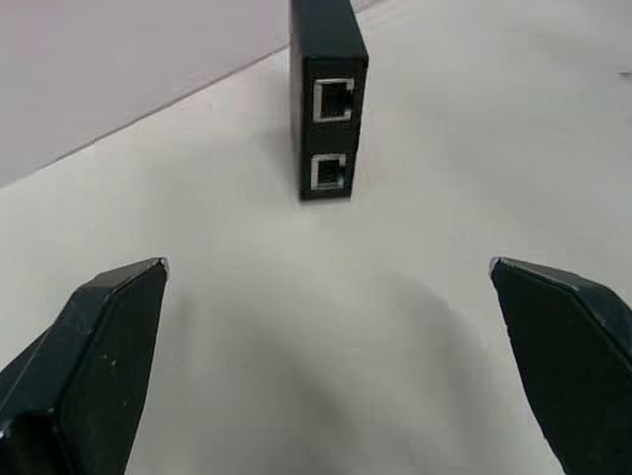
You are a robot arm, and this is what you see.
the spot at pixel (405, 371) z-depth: 12.4 cm.
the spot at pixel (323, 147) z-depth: 15.5 cm.
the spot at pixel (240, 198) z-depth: 16.9 cm.
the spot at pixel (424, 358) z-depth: 12.6 cm.
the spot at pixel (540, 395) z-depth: 8.7 cm.
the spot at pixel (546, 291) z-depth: 8.5 cm.
